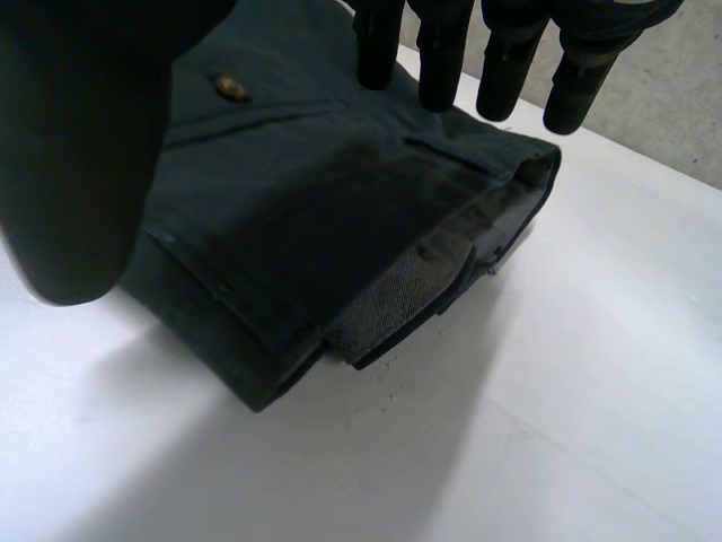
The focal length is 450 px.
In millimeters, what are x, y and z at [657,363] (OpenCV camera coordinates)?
(141, 45, 207)

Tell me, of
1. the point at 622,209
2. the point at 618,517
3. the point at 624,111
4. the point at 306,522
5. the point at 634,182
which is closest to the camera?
the point at 306,522

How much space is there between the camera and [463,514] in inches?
4.87

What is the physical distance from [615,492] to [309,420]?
0.338ft

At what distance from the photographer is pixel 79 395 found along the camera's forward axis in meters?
0.119

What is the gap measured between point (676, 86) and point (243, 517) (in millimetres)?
639

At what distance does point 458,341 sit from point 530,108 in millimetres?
496

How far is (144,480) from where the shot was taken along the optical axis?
10.9 cm

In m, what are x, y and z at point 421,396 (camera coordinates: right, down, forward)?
(0.022, 0.044, 0.152)

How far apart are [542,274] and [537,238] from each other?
39 mm

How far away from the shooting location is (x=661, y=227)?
0.354m

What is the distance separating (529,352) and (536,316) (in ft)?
0.090

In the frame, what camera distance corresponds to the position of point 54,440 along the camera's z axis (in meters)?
0.109

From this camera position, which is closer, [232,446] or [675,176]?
[232,446]

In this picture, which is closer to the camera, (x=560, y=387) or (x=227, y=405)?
(x=227, y=405)

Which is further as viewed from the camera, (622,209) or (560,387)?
(622,209)

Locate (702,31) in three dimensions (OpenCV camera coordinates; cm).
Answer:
(38.3, -26.2, 48.9)

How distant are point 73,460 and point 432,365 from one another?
0.371 feet

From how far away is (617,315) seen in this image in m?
0.229

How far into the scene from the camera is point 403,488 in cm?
12.5

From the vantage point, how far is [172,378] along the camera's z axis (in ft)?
0.425

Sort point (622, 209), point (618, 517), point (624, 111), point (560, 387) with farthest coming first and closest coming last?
point (624, 111) → point (622, 209) → point (560, 387) → point (618, 517)

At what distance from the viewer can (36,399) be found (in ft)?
0.378
